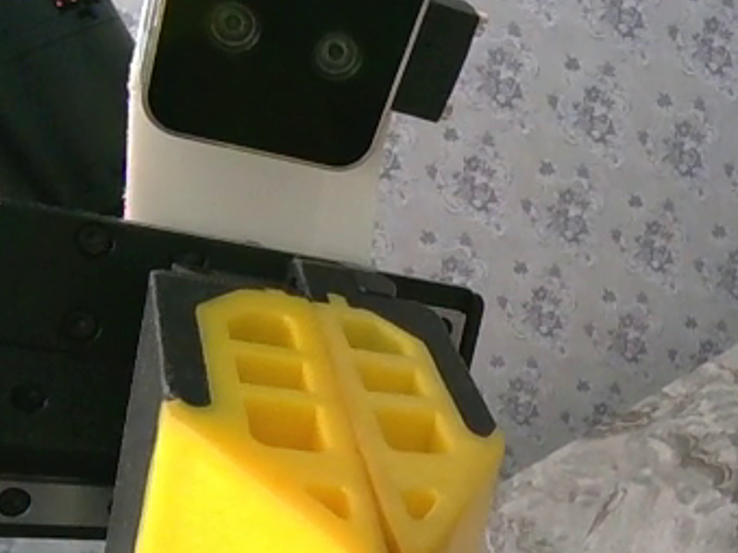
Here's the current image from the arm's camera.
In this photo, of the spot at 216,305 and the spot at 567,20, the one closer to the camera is the spot at 216,305.
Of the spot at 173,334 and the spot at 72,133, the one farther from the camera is the spot at 72,133.
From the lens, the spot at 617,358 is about 76.4 cm away.
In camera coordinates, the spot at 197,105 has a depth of 15.8 cm.
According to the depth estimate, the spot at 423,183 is 71.7 cm from the camera.
